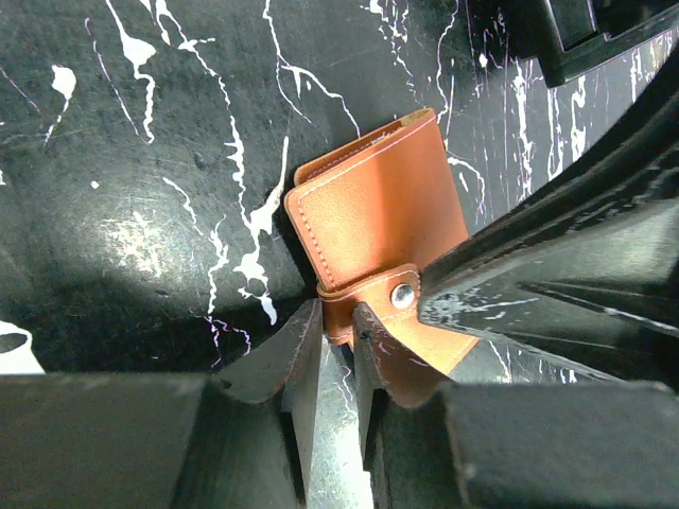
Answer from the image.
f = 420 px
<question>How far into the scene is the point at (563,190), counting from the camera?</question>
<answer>around 12.9 centimetres</answer>
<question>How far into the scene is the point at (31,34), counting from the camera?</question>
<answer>around 9.8 centimetres</answer>
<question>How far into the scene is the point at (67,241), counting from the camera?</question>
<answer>around 10.5 centimetres</answer>
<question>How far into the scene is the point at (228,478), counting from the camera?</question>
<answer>around 4.0 centimetres</answer>
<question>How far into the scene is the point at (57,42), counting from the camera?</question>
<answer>around 10.1 centimetres</answer>
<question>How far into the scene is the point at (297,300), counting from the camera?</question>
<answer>around 15.0 centimetres</answer>
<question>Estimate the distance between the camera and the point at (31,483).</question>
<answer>around 2.9 centimetres</answer>
